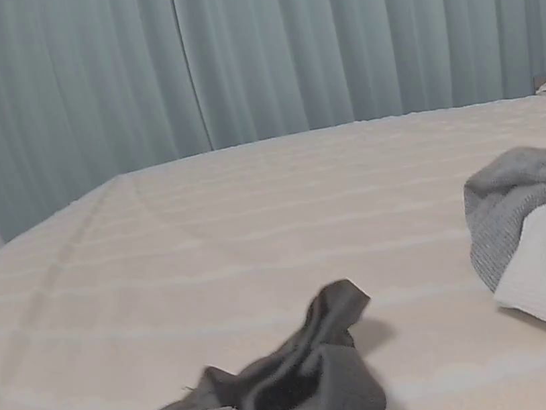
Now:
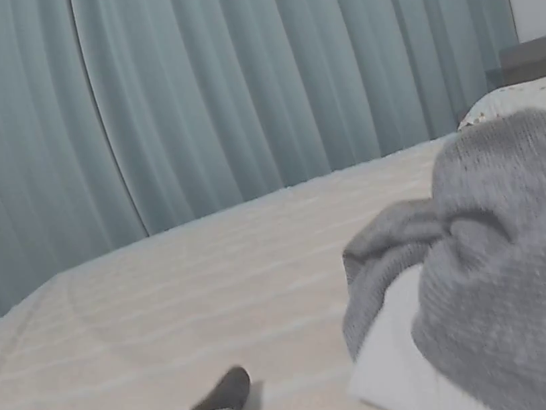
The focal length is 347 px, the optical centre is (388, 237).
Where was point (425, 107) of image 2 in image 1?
[504, 65]
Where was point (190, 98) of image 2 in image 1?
[271, 21]
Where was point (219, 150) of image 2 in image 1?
[293, 76]
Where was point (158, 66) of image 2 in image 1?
out of view
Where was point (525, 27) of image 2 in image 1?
out of view
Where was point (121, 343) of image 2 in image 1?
[214, 240]
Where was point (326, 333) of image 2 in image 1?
[448, 252]
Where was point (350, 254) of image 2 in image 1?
[472, 186]
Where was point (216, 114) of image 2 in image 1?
[296, 40]
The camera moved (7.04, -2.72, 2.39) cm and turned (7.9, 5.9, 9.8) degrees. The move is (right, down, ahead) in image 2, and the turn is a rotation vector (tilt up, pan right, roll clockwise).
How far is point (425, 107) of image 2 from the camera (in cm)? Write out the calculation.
Same point in image 1: (504, 65)
Lens distortion: too large to triangulate
Depth ≈ 136.7 cm
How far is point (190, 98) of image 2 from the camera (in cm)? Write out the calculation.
Same point in image 1: (271, 21)
Lens distortion: too large to triangulate
Depth ≈ 109.9 cm
